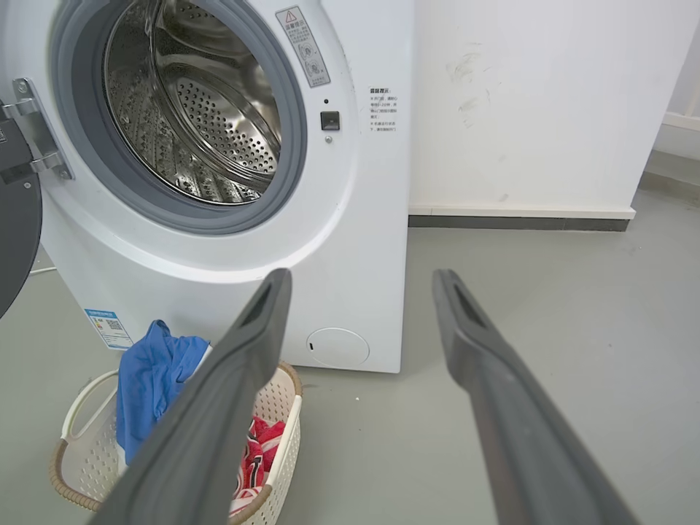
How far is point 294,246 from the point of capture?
54.6 cm

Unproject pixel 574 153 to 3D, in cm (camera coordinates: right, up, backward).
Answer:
(61.5, 30.0, -96.8)

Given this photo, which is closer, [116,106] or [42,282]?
[116,106]

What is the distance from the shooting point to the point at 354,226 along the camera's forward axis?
0.491m

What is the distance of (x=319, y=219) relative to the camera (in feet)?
1.682

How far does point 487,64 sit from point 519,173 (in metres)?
0.309

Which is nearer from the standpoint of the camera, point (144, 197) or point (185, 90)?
point (144, 197)

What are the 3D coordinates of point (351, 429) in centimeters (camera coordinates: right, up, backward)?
(0.2, -28.9, -62.1)

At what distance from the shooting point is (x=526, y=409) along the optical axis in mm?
68

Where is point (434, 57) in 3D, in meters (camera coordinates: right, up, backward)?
(0.207, 0.509, -0.880)

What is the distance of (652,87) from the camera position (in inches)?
33.89

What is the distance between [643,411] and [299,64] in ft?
2.558

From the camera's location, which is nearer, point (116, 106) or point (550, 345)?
point (116, 106)

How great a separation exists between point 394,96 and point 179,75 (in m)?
0.625

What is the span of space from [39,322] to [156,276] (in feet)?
1.813

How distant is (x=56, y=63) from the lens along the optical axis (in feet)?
1.450

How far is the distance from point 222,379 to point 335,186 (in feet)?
1.385

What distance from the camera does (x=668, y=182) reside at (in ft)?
4.113

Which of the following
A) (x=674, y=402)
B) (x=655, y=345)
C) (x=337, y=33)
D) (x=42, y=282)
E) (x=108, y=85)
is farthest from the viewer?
(x=42, y=282)

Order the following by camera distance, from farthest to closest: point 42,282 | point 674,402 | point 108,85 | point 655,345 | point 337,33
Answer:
point 42,282 > point 655,345 > point 674,402 > point 108,85 > point 337,33

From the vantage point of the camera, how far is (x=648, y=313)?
2.605ft

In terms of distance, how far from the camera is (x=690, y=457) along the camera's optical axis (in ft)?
1.773

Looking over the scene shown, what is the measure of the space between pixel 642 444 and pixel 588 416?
0.274 feet
